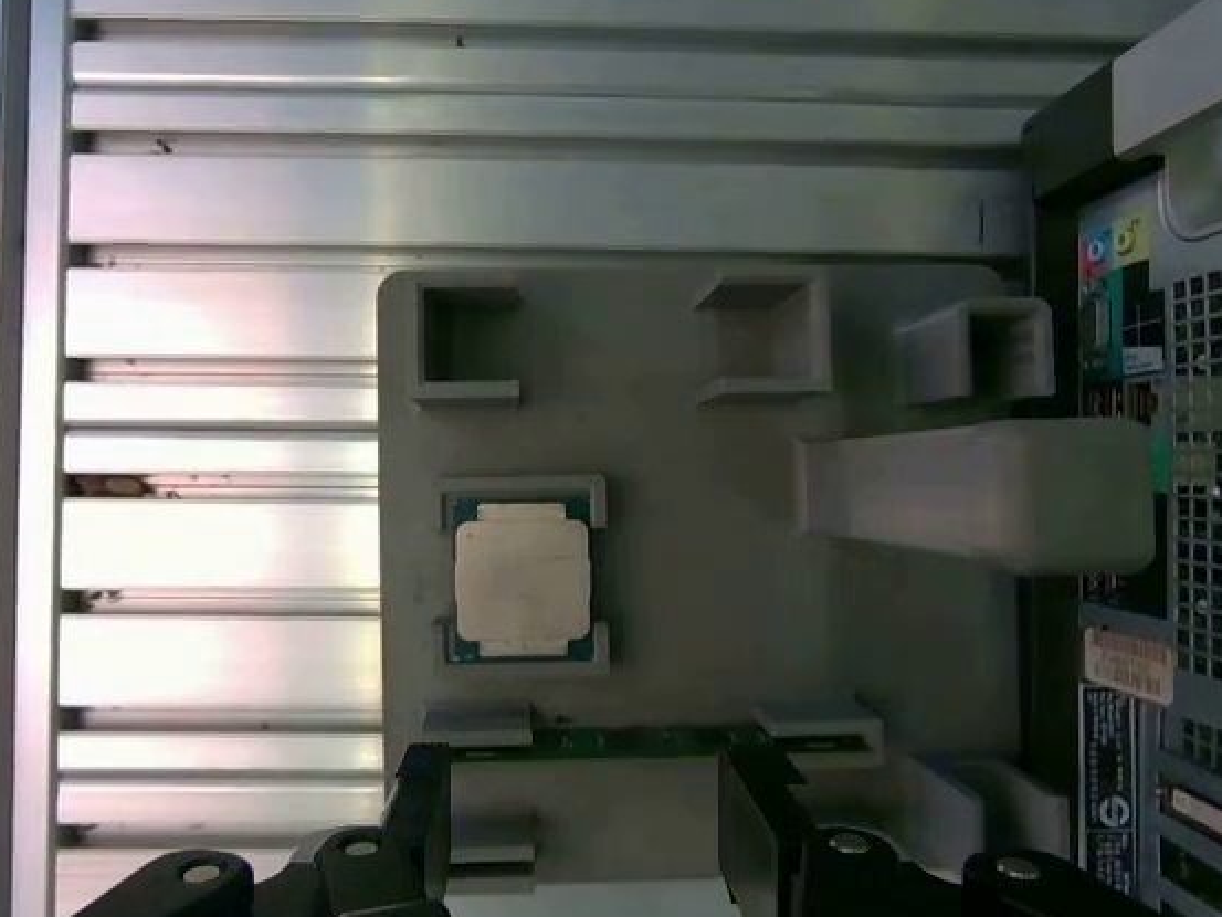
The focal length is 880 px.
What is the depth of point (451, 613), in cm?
28.8
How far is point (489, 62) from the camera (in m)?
0.306
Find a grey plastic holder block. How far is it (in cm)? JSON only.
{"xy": [1026, 496], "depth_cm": 16.0}
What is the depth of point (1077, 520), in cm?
15.9
